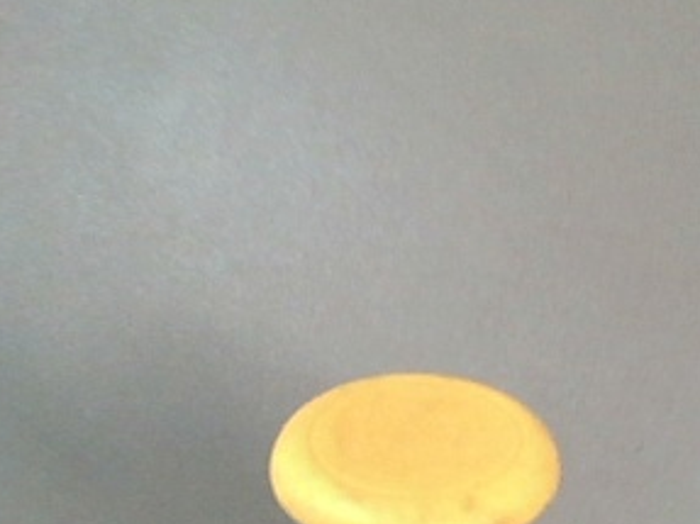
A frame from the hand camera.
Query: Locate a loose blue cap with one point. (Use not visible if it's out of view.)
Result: not visible
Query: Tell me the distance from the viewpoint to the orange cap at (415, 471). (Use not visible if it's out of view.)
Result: 4.7in.
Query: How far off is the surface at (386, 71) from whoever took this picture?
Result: 11.9in.
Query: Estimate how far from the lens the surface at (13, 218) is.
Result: 12.7in.
